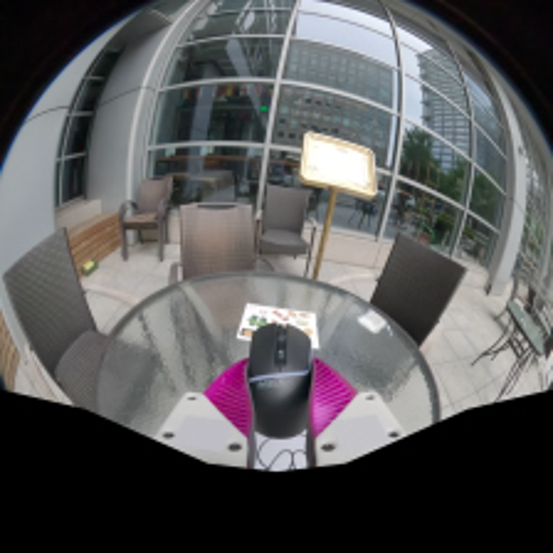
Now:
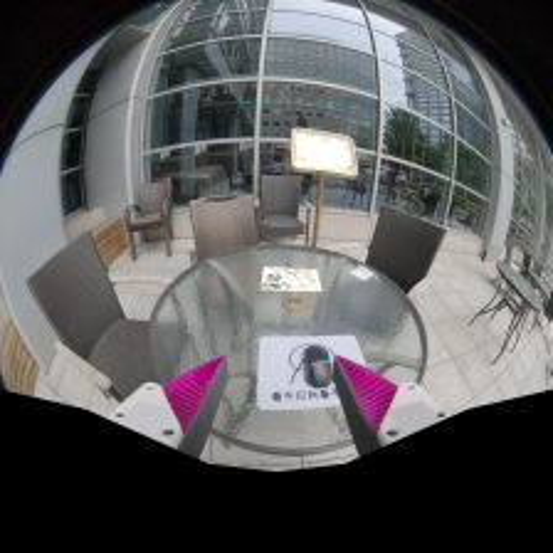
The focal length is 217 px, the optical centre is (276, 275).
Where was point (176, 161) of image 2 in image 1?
[183, 160]
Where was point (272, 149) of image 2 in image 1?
[283, 159]
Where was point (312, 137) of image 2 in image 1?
[327, 144]
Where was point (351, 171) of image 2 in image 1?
[368, 189]
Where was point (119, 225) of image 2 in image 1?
[114, 221]
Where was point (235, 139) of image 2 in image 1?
[245, 143]
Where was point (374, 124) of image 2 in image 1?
[391, 143]
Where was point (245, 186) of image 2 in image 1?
[250, 195]
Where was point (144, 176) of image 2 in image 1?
[146, 172]
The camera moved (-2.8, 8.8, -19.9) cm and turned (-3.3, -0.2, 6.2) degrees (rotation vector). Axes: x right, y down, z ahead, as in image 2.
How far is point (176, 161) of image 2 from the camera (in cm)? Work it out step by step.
Match in image 1: (183, 160)
Lens distortion: too large to triangulate
Depth by eye ≈ 266.6 cm
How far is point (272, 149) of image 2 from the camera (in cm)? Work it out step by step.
Match in image 1: (283, 159)
Lens distortion: too large to triangulate
Depth by eye ≈ 265.0 cm
